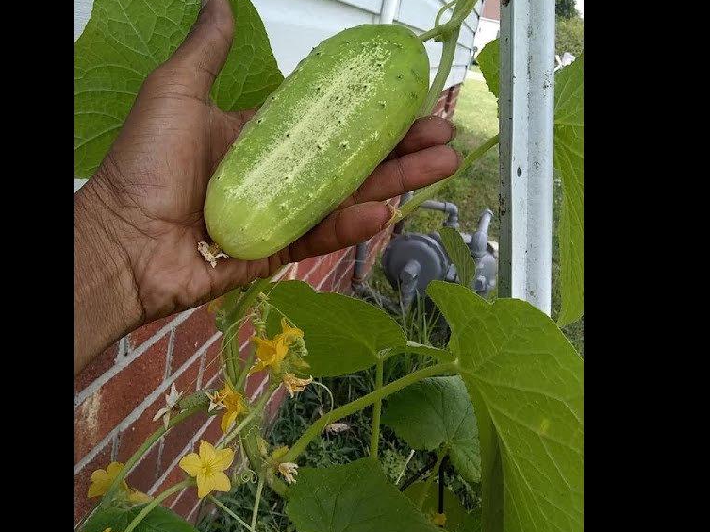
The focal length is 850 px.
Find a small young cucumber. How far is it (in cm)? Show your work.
Location: (317, 138)
Edges: (218, 244), (414, 34)
Size in the image = sqrt((414 - 218)**2 + (244 - 34)**2) = 287 px
Real size ~ 13.0 cm
Distance = focal length * real size / size in the image = 850 * 13.0 / 287 = 38.5 cm
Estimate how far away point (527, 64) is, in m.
0.316
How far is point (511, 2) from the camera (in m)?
0.317
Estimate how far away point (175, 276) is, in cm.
40.4
